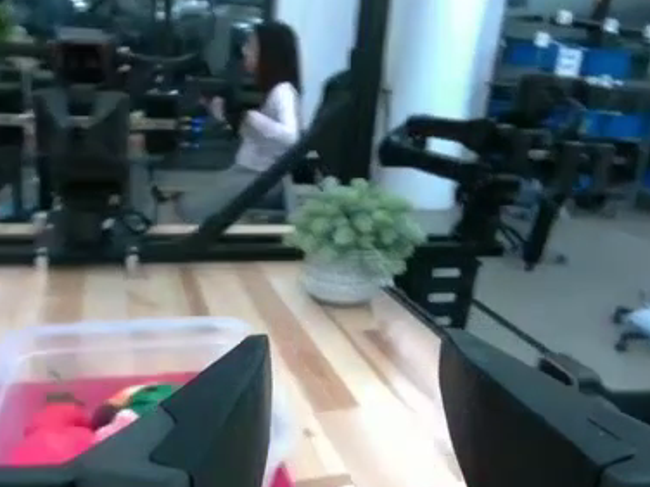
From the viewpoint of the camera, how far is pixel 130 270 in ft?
2.33

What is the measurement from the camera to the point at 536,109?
90.5 cm

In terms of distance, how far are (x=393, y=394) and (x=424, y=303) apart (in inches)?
19.17

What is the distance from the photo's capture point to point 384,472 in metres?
0.39

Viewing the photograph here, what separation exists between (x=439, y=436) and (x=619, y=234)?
17.618 feet

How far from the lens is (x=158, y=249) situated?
29.73 inches

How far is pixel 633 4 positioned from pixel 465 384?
226.31 inches

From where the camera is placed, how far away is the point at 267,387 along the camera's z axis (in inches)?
3.75

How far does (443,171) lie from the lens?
3.300 ft

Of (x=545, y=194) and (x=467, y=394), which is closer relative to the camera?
(x=467, y=394)

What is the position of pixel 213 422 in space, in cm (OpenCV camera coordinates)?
(-1.4, 2.2, 6.8)

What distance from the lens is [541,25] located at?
4.84 metres

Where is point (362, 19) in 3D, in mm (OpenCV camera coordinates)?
(49, -305, 774)

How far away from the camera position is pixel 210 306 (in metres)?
0.63

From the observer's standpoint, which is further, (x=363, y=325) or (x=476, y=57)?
(x=476, y=57)

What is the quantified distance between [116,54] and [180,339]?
31.0 centimetres

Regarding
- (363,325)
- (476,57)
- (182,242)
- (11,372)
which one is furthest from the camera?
(476,57)

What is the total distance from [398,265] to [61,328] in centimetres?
39.8

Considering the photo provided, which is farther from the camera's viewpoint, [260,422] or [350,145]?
[350,145]

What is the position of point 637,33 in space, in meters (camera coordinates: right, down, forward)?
(2.638, -1.778, 4.879)

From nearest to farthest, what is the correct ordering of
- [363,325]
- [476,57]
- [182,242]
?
[363,325] → [182,242] → [476,57]

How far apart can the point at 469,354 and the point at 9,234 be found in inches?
31.39

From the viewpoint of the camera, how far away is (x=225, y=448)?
0.07m
